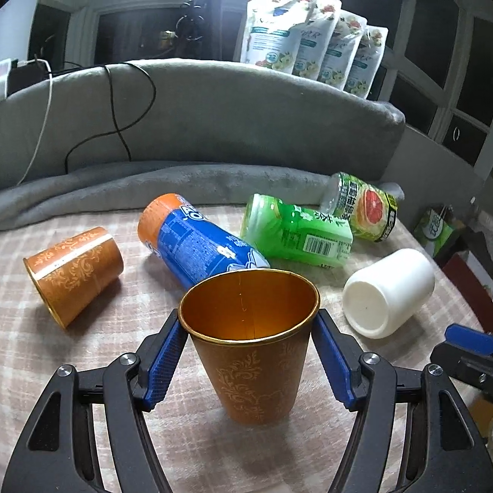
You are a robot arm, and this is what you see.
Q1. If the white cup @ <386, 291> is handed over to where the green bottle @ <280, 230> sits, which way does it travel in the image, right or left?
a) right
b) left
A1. b

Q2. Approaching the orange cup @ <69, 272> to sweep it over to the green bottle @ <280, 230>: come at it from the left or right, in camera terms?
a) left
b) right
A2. a

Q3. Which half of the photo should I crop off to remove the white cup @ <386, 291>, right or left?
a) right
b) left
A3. a

